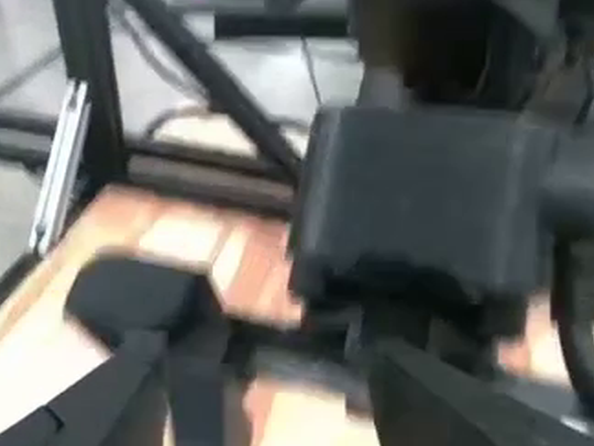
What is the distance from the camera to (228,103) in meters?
0.488

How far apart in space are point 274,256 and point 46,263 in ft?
0.631

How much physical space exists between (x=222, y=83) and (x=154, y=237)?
144mm

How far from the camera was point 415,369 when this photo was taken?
0.291ft

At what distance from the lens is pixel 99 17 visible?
467 millimetres

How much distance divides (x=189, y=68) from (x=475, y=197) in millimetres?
372

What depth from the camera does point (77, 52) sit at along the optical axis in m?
0.481

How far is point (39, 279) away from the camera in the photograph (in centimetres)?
46.3

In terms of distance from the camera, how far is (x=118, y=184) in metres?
0.568

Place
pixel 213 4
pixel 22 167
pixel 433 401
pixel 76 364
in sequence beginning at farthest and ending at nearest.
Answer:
pixel 213 4, pixel 22 167, pixel 76 364, pixel 433 401

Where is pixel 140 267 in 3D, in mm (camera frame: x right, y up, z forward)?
(-45, -13, 166)

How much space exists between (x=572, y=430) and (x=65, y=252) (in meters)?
0.479

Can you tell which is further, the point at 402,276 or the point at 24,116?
the point at 24,116

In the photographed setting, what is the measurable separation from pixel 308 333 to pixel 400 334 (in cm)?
2.7

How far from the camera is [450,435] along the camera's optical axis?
0.252ft

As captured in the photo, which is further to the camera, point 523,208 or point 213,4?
point 213,4

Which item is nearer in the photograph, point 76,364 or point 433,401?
point 433,401

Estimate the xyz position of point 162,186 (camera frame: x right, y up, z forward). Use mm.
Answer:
(-130, 35, 560)

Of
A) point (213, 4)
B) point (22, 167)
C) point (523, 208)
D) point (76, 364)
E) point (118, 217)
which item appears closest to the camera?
point (523, 208)

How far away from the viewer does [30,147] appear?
58.8 centimetres

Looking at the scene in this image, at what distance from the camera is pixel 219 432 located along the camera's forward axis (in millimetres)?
160

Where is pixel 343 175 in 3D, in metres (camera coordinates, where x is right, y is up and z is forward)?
(0.011, 0.011, 0.149)

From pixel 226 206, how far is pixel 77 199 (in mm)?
140
